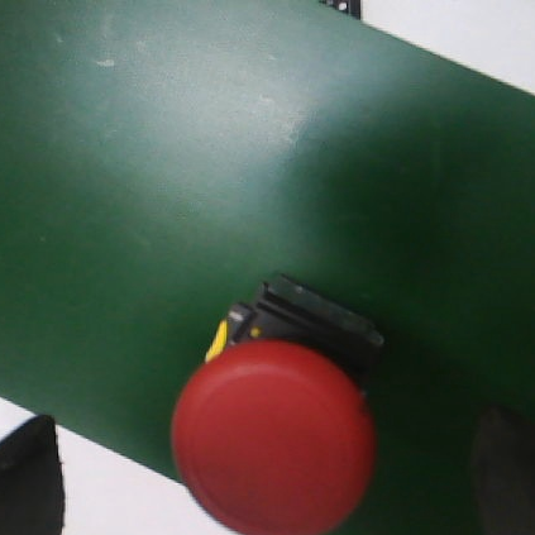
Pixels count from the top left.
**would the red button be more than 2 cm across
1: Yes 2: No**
1

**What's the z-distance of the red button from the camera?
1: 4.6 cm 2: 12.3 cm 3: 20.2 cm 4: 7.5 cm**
2

